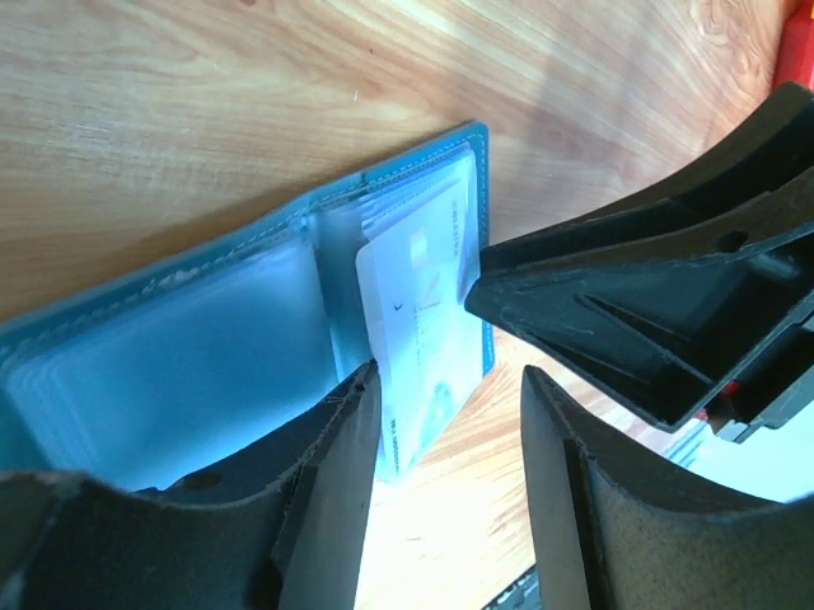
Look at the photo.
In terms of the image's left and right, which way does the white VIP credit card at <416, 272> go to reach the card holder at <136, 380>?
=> Left.
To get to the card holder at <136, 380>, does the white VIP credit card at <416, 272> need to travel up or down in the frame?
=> Down.
